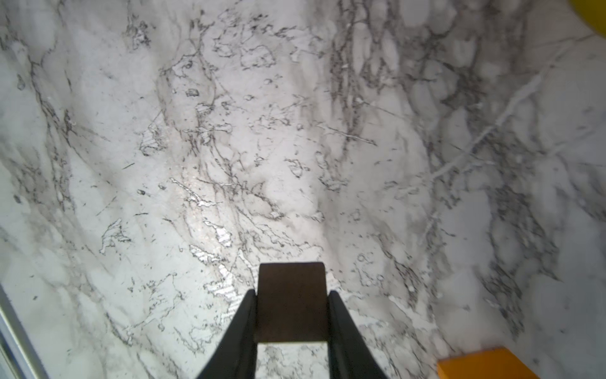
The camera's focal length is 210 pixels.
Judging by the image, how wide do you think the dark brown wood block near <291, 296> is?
2.9 centimeters
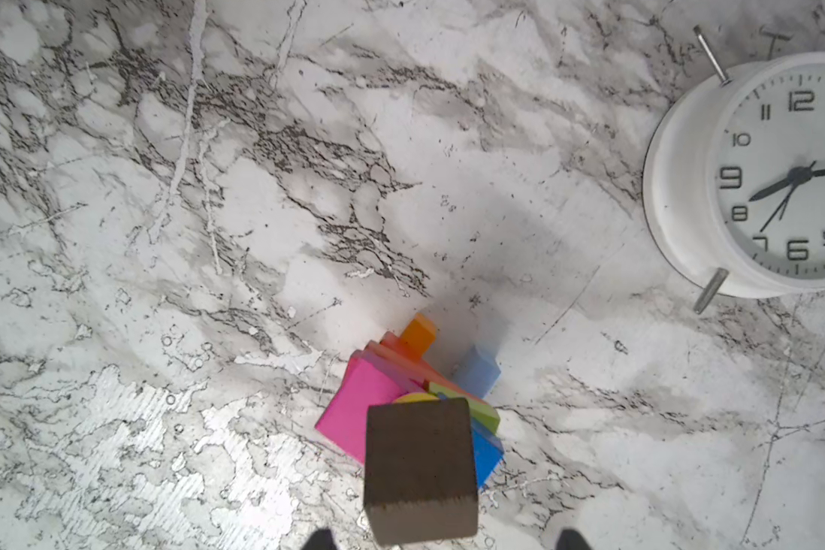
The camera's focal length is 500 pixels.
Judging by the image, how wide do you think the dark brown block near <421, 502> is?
2.9 centimeters
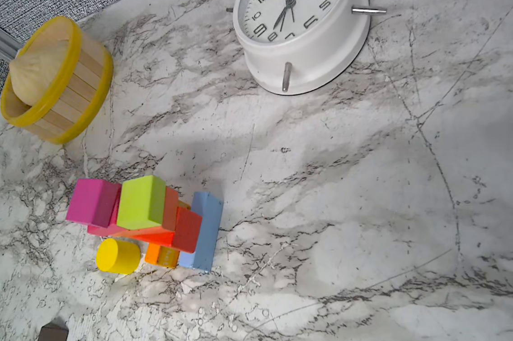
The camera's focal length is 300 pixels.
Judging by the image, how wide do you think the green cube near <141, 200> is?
3.3 centimeters
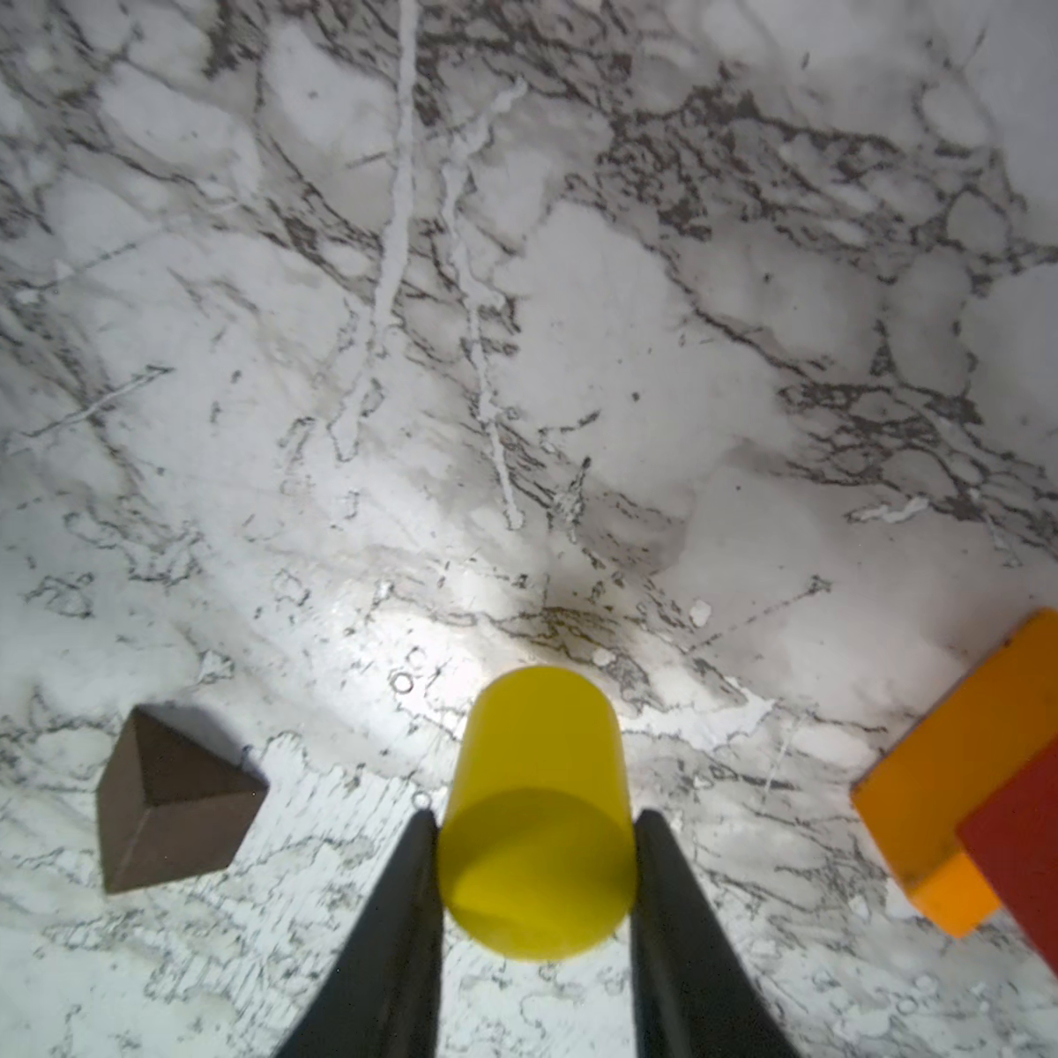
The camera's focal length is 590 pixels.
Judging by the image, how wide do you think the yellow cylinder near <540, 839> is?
2.7 centimeters
